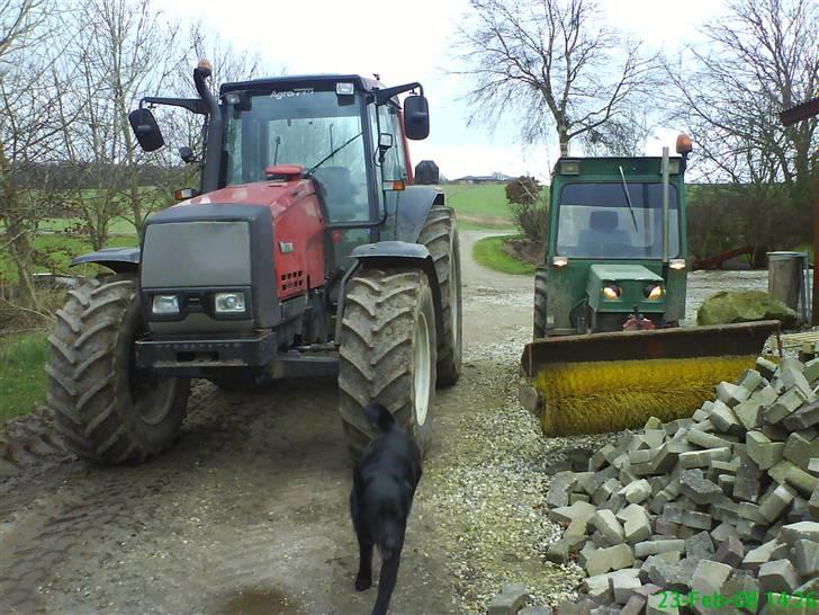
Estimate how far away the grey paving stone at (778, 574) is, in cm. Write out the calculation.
Endpoints: (757, 577), (798, 577)
True size ≈ 16.3 cm
Size in the image = 798 − 757 = 41 px
Focal length ≈ 770 px
Distance from the camera = focal length × true size ÷ size in the image = 770 × 16.3 ÷ 41 = 306.1 cm
